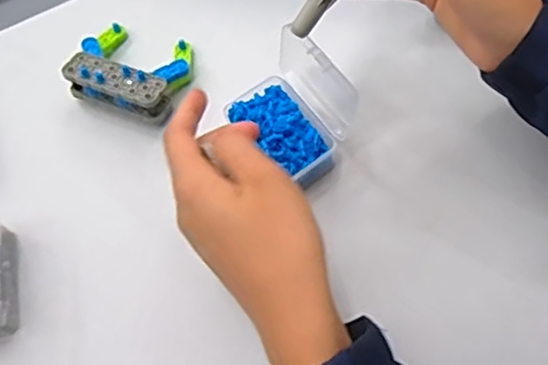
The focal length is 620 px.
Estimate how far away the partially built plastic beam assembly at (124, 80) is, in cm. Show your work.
Endpoints: (77, 52), (188, 85)
True size ≈ 8.6 cm
Size in pixels = sqrt((188 - 77)^2 + (85 - 52)^2) = 116 px
Distance from the camera = focal length * true size / size in pixels = 620 * 8.6 / 116 = 46.0 cm
